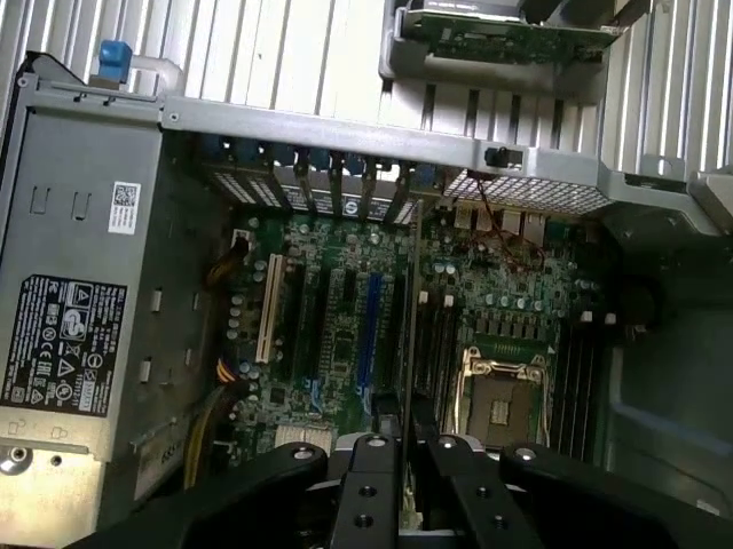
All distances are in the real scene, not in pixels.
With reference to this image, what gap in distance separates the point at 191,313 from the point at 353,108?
8.87 inches

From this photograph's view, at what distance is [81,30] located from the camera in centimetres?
38.7

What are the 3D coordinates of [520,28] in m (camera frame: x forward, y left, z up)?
(0.332, -0.115, 0.187)

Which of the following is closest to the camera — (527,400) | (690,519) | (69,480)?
(690,519)

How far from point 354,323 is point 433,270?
0.08 metres

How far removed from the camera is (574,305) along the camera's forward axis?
37.8cm

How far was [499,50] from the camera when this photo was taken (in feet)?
1.20

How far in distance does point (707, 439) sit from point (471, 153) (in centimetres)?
22.8

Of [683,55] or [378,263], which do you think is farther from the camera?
[683,55]

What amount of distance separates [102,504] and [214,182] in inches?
7.70

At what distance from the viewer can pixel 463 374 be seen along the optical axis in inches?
14.50

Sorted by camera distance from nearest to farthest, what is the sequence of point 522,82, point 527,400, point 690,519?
point 690,519, point 527,400, point 522,82

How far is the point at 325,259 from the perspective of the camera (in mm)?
372

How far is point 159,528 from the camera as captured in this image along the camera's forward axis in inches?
2.91

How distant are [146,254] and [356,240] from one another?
7.20 inches

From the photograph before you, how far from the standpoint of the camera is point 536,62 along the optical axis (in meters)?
0.38

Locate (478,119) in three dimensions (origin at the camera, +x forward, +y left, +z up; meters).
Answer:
(0.406, -0.102, 0.145)

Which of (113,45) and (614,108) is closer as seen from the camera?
(113,45)

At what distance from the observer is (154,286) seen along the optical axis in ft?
0.78

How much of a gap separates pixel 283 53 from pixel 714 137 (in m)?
0.41

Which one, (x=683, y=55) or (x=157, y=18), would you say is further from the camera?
(x=683, y=55)

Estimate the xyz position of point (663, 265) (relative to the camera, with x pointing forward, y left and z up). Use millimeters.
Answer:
(329, -219, 10)

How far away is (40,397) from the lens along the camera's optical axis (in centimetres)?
21.2
